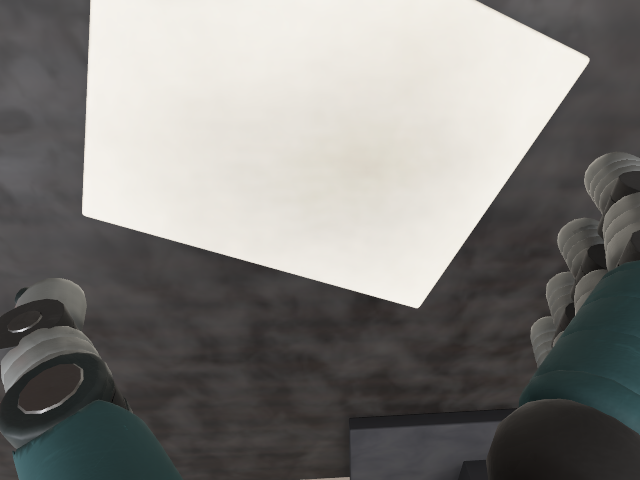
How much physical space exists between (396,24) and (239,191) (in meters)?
0.132

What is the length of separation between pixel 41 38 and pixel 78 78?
24mm

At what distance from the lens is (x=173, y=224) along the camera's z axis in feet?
0.830

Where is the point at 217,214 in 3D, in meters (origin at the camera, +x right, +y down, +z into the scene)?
(-0.070, -0.017, 0.250)

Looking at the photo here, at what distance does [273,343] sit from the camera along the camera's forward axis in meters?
0.330

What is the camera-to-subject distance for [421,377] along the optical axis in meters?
0.362

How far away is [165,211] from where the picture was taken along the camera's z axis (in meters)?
0.247

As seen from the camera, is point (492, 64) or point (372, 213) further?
point (372, 213)

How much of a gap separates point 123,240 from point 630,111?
13.68 inches

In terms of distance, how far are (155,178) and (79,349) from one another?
0.504 ft

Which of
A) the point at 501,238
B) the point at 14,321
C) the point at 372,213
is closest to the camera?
the point at 14,321

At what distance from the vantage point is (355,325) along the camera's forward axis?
1.054ft

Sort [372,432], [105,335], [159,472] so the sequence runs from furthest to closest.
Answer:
[372,432] → [105,335] → [159,472]

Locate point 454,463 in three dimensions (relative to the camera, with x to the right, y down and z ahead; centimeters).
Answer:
(15.5, 25.8, 42.5)

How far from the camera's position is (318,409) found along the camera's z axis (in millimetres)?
386

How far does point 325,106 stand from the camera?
8.41 inches

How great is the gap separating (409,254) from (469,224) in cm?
4.7

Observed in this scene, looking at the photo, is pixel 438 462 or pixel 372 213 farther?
pixel 438 462

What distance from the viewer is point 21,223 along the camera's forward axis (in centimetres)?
25.8

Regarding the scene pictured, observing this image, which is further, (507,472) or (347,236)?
(347,236)

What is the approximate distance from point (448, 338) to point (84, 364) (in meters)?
0.304

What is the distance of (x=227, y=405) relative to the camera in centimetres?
37.8

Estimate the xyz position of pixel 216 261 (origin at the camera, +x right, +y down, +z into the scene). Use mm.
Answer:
(-79, 16, 280)
